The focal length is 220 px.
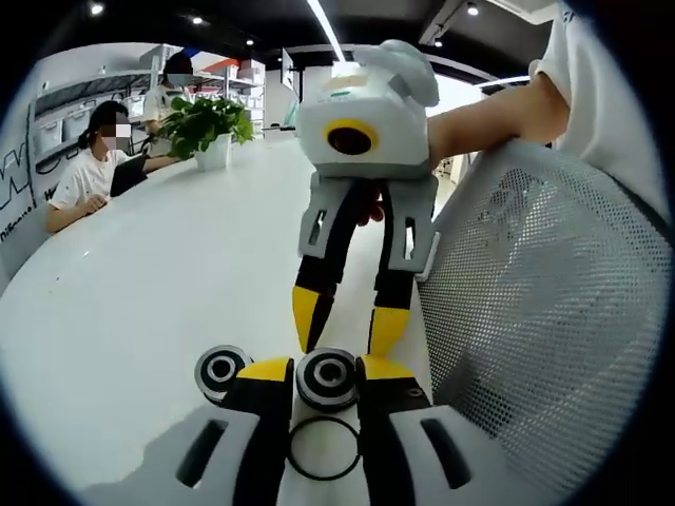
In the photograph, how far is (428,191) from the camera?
0.13 m

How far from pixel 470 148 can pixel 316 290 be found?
224 mm

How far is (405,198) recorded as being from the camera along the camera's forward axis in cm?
13.1

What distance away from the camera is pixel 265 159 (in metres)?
0.78

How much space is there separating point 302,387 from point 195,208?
40.9cm

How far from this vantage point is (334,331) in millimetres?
171

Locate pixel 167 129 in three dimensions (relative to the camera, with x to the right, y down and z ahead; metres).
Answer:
(-0.562, -0.431, 0.498)

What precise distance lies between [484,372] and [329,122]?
188 millimetres

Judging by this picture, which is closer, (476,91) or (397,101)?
(397,101)

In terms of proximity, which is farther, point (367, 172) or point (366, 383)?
point (367, 172)

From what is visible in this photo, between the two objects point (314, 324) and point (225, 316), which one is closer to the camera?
point (314, 324)

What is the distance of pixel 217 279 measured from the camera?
0.21 m

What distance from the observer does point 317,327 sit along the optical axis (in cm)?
15.0

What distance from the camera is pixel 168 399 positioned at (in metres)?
0.10

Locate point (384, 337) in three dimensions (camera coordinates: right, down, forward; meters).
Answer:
(0.030, 0.049, 0.126)

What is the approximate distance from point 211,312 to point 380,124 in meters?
0.20

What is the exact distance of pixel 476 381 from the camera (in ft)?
0.40

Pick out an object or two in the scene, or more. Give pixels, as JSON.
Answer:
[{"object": "loose black rubber ring", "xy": [323, 478]}]
